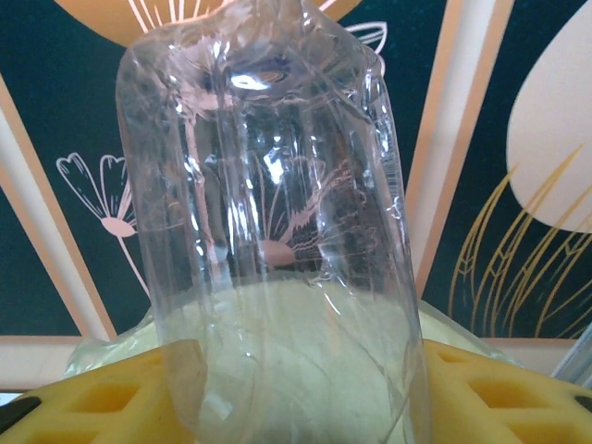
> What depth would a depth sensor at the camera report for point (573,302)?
40.2 centimeters
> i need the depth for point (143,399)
6.3 centimeters
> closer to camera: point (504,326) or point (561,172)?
point (561,172)
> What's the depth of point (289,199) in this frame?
10.3 centimeters
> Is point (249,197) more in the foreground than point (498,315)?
yes
